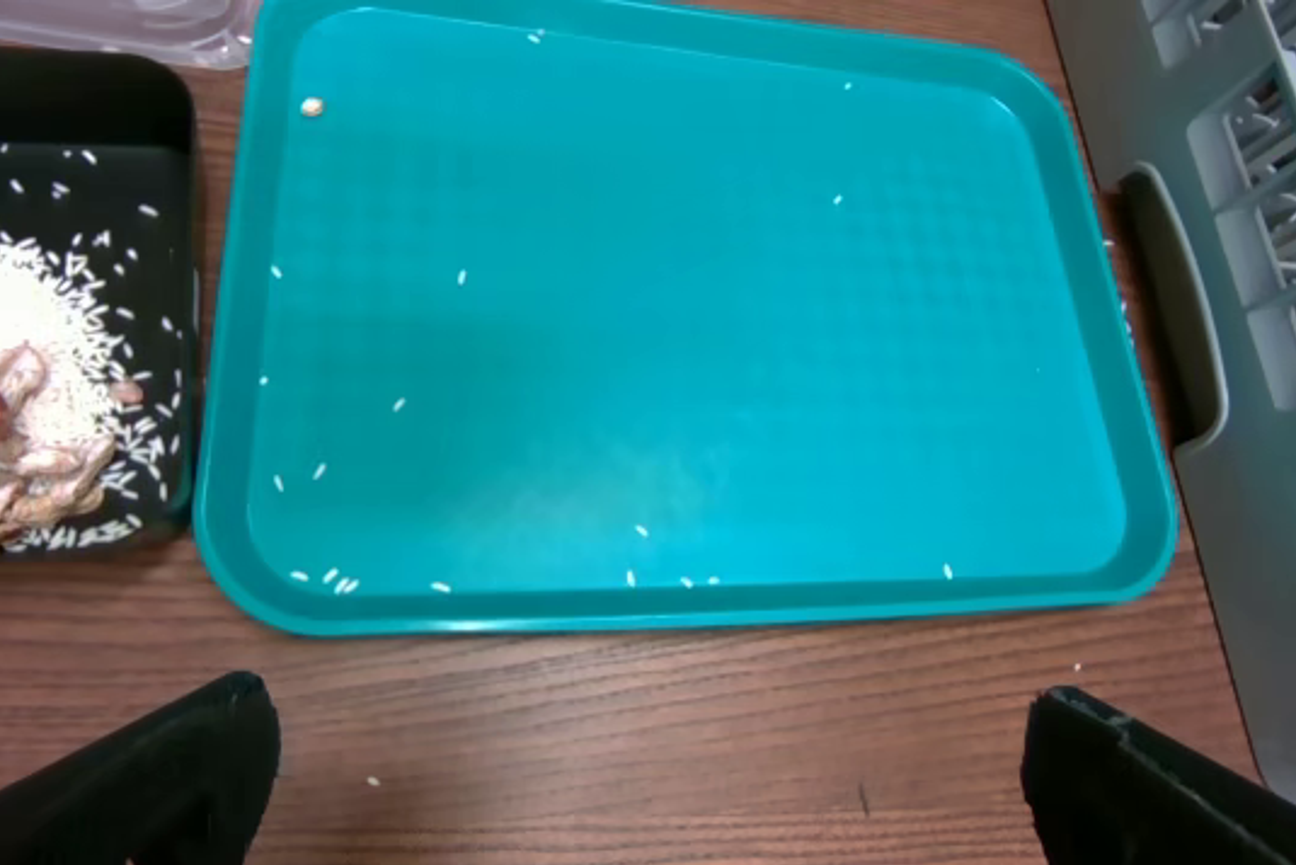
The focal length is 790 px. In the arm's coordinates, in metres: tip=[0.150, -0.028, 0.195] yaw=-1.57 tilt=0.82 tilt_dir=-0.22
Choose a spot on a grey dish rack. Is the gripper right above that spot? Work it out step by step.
Grey dish rack: pixel (1251, 144)
Spot straight below the gripper: (514, 716)
Error right in the image ~ 0.316 m
Error up in the image ~ 0.256 m
Image right, in the arm's axes = (cos(yaw), sin(yaw)) = (cos(-1.57), sin(-1.57)) = (0.001, -1.000)
Image up, in the arm's axes = (-sin(yaw), cos(yaw)) = (1.000, 0.001)
Move = error right * image right + error up * image up = 0.316 * (0.001, -1.000) + 0.256 * (1.000, 0.001) = (0.256, -0.316) m
New position = tip + move = (0.150, -0.028) + (0.256, -0.316) = (0.406, -0.344) m
Length of the move = sqrt(0.256**2 + (-0.316)**2) = 0.407 m
Lined up (within 0.02 m)? 0.407 >= 0.02, so no
